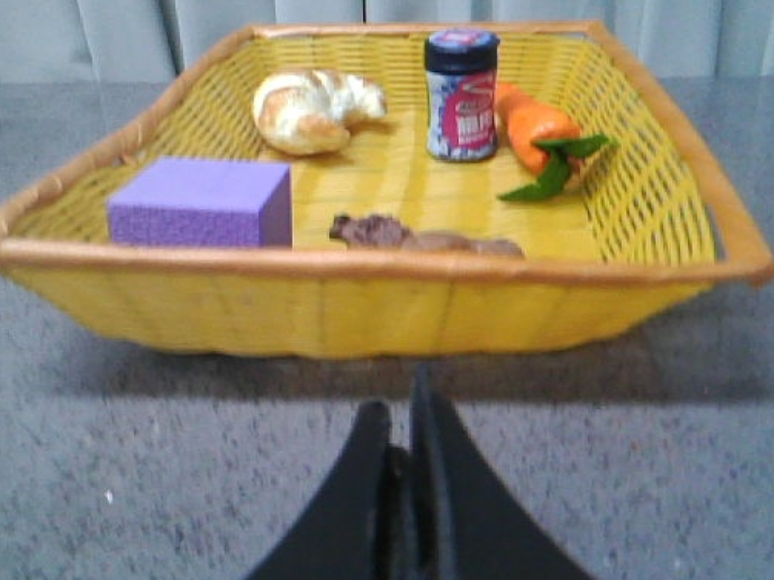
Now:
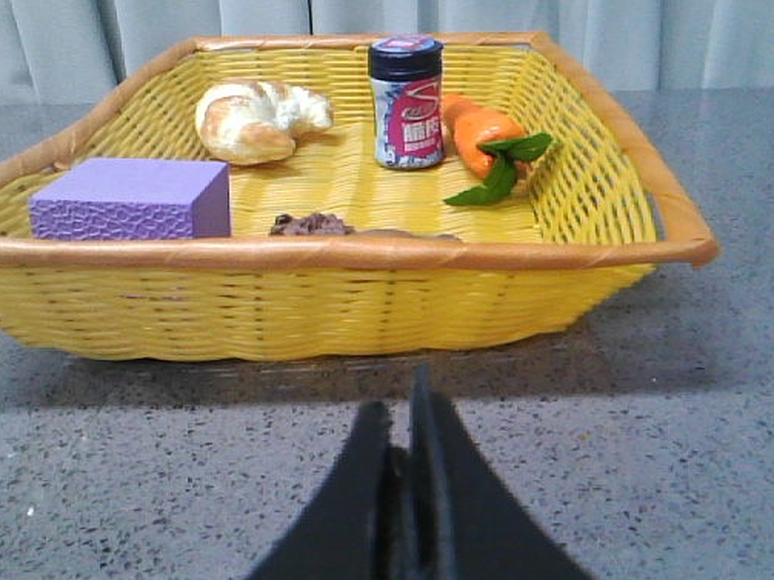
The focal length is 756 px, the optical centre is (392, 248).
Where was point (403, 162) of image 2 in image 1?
[456, 154]
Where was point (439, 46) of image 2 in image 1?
[495, 41]
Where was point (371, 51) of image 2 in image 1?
[427, 44]
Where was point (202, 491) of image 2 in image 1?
[267, 482]
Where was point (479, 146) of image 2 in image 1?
[533, 143]
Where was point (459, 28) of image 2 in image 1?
[513, 11]
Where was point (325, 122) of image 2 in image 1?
[378, 112]
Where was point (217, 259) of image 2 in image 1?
[286, 270]
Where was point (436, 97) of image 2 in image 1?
[490, 91]
